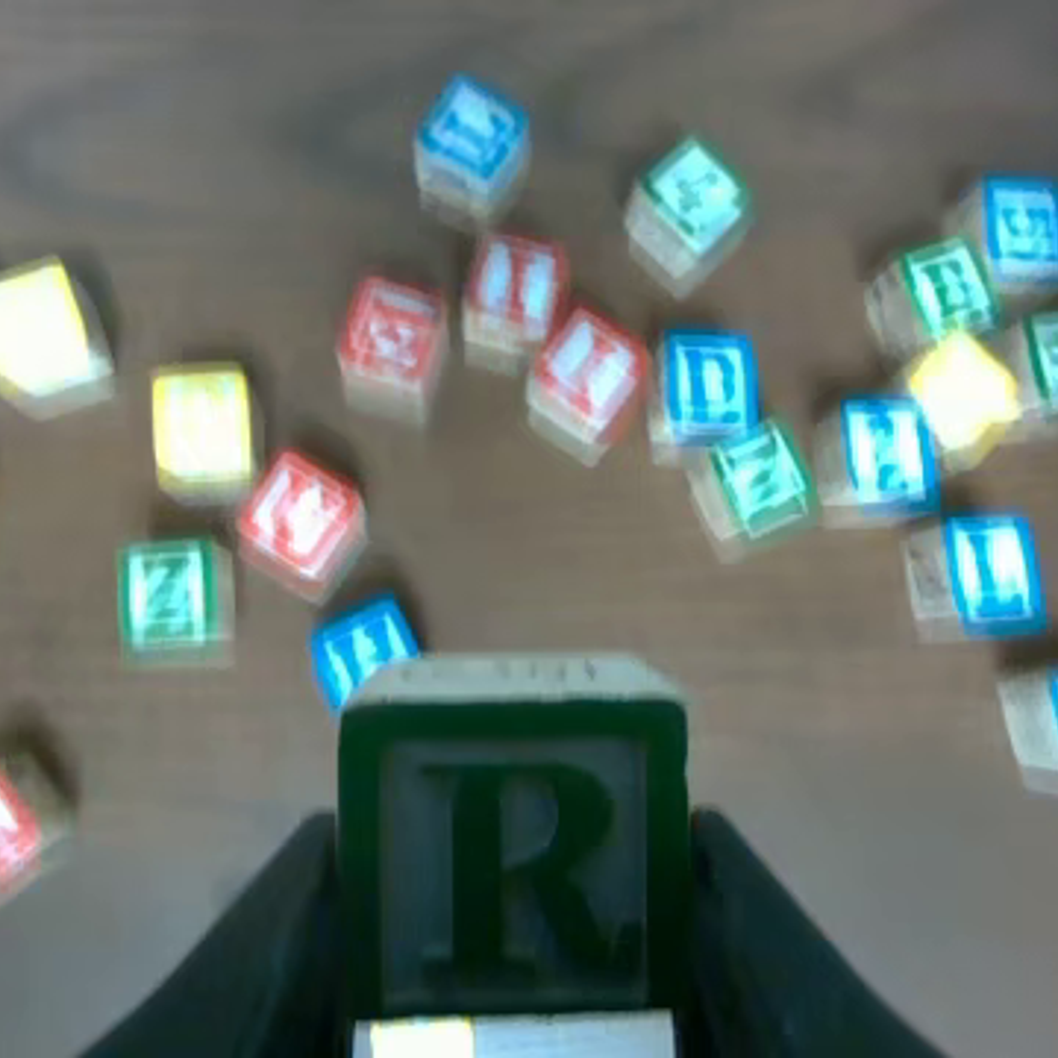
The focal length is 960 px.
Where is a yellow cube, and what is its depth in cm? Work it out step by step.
Position in the image: (962, 386)
Opposite edges: (928, 428), (995, 362)
Size in the image = √((995 - 928)² + (428 - 362)²) = 94 px
True size ≈ 3.2 cm
Distance from the camera = focal length · true size / size in the image = 960 · 3.2 / 94 = 32.7 cm
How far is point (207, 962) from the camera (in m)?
0.067
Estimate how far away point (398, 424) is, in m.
0.341
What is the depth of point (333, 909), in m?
0.081
